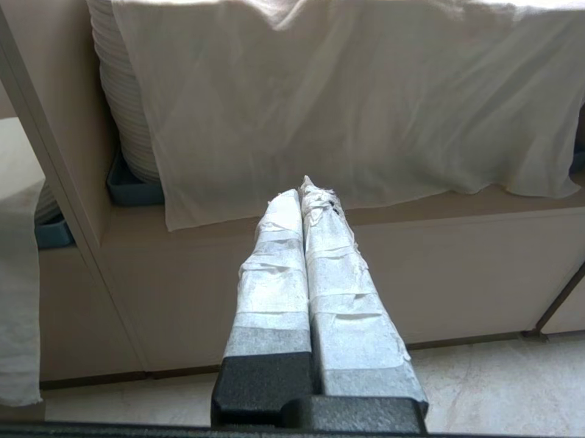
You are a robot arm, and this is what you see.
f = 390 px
Taking depth into account, point <350, 113> and point <448, 307> are 16.8 inches apart.
Point <554, 239> sits 26.4 inches from the camera.
In terms of distance to the camera, between point <448, 307> and point <350, 113> the larger belongs to point <448, 307>.
From where the picture was taken, point <111, 66> is about 18.9 inches away.
As far as I can tell, point <471, 412> is 29.9 inches from the camera.
As far as I can tell, point <504, 401> is 30.7 inches from the camera.
